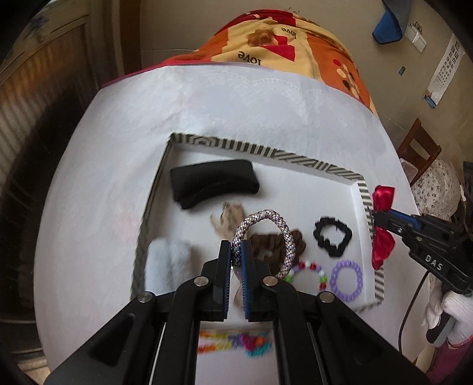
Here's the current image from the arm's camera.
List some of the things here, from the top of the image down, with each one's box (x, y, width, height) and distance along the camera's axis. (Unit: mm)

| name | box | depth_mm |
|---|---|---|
| striped white tray | [131, 133, 253, 178] | 248 |
| black scrunchie | [313, 217, 39, 41] | 224 |
| brown scrunchie | [250, 230, 56, 45] | 200 |
| colorful beaded jewelry | [330, 260, 33, 42] | 221 |
| colorful beaded jewelry | [284, 261, 43, 30] | 211 |
| colorful beaded jewelry | [197, 331, 75, 26] | 149 |

